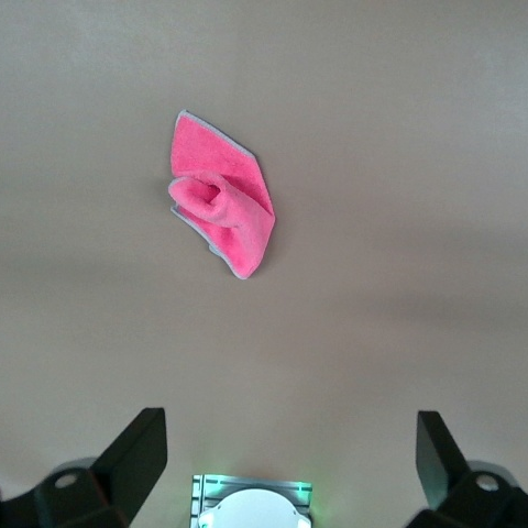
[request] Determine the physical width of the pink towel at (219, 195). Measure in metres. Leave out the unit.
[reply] 0.161
